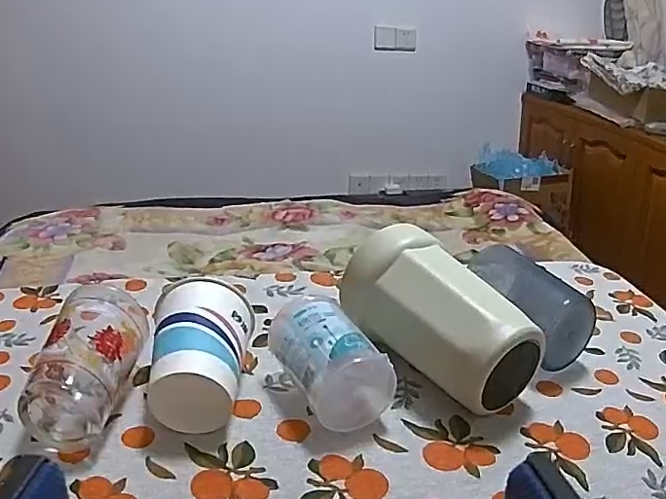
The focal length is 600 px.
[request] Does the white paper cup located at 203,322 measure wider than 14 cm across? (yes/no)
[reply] no
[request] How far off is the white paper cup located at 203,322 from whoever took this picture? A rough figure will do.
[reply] Roughly 37 cm.
